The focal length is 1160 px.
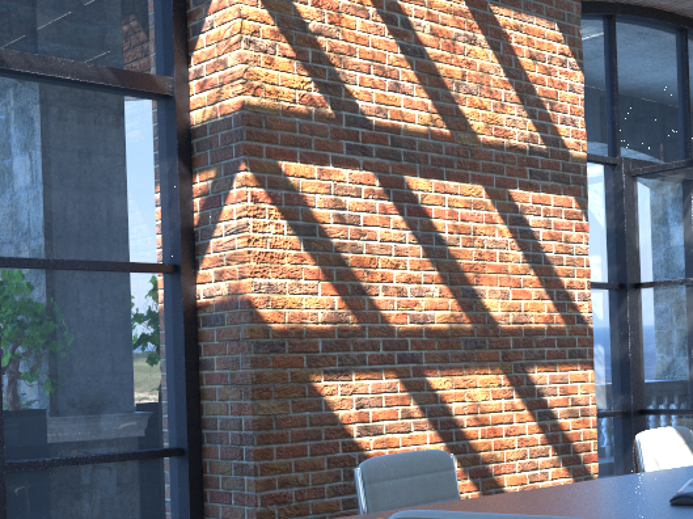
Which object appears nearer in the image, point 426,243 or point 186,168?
point 186,168

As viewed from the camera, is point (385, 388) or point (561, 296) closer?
point (385, 388)

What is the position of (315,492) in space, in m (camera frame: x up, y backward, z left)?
(-1.05, -5.17, 0.14)

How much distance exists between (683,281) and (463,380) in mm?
2187

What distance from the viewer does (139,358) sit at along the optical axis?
5205 millimetres

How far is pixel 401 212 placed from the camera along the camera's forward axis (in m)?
5.68

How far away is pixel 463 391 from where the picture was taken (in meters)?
5.85

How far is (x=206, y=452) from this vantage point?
5.24m

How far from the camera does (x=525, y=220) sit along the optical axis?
248 inches

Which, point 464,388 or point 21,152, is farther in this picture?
point 464,388

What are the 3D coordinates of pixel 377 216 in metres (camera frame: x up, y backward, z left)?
(0.20, -5.58, -0.15)

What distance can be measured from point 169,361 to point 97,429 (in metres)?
0.47

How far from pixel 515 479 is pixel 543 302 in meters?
0.99

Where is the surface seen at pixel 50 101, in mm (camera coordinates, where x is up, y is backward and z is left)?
(661, -5060, 1250)

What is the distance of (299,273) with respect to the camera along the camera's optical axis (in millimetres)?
5229

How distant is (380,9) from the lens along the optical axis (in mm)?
5718

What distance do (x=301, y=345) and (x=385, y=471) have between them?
5.38 ft

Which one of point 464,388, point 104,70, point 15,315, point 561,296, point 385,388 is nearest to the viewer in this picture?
point 15,315

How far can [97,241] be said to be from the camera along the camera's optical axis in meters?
5.13

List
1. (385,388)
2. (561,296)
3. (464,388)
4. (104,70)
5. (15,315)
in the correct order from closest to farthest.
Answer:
(15,315) → (104,70) → (385,388) → (464,388) → (561,296)

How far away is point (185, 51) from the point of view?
17.8 ft

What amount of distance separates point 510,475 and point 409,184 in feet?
5.34

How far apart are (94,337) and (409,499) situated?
1.94 m
